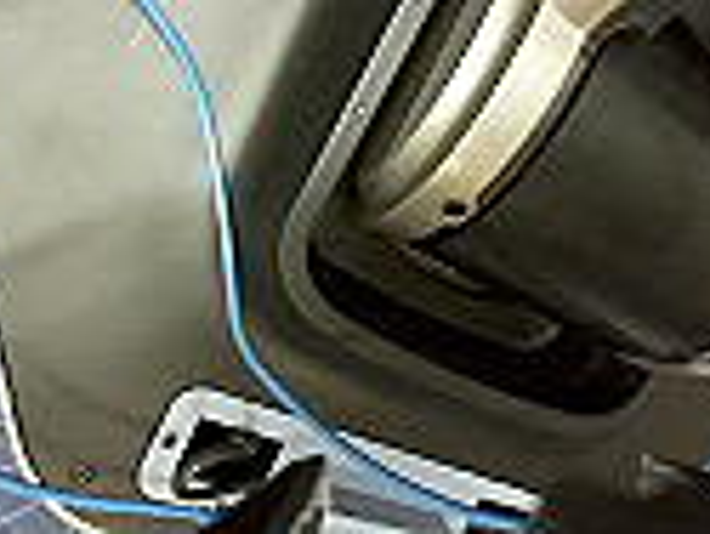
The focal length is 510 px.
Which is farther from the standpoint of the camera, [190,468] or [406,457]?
[406,457]

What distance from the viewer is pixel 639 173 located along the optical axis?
0.485ft

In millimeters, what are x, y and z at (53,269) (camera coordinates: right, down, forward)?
(-116, 1, 206)

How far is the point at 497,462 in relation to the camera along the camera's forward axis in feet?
0.913

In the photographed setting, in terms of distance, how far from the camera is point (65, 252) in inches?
8.09

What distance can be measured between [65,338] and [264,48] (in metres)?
0.140

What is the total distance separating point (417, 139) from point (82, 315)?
0.151m

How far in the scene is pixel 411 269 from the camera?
0.284 meters

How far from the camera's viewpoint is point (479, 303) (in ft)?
0.985

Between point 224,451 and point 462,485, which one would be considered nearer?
point 224,451

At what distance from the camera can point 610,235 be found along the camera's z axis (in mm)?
158

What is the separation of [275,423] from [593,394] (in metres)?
0.172

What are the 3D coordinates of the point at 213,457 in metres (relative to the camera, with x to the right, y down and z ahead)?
(-0.057, 0.077, 0.208)

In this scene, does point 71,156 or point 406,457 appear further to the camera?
point 406,457

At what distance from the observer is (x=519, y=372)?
0.279 metres

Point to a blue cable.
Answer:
[224, 241]

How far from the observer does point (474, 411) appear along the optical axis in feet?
0.870

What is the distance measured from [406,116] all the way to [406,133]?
0.051 ft
